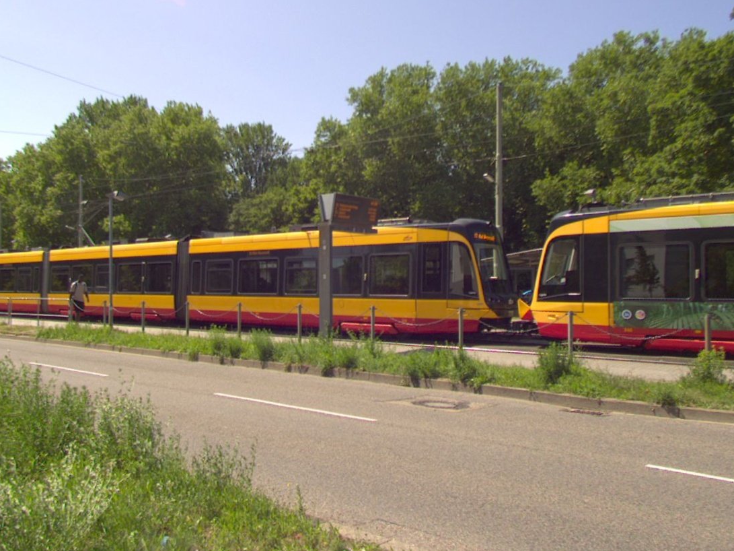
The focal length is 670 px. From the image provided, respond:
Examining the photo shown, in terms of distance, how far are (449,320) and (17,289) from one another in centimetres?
2594

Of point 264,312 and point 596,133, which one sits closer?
point 264,312

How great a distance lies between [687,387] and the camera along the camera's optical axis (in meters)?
9.87

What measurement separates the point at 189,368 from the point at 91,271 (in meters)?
22.6

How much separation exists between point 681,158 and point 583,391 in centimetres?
3430

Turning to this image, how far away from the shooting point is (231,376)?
489 inches

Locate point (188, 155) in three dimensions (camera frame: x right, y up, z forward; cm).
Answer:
(-2118, 1369, 7784)

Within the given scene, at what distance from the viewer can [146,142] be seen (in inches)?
3049

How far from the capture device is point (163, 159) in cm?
7653

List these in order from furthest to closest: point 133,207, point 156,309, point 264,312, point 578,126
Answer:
point 133,207 → point 578,126 → point 156,309 → point 264,312

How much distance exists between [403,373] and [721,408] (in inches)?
188

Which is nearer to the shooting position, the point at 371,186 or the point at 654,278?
the point at 654,278

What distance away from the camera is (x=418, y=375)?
1151 centimetres

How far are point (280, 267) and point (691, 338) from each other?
586 inches

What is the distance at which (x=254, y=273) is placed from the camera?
26.7 meters

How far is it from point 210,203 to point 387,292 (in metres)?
59.6

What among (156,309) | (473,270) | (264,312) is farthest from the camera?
(156,309)

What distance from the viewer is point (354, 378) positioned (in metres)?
12.3

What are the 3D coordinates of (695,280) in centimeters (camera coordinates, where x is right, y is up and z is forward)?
(696, -11, 1495)

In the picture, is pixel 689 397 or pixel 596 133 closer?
pixel 689 397

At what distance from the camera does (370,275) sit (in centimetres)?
2023

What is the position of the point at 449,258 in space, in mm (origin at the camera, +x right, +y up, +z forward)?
(2221, 465, 18760)

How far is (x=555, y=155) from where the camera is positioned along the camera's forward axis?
59139mm
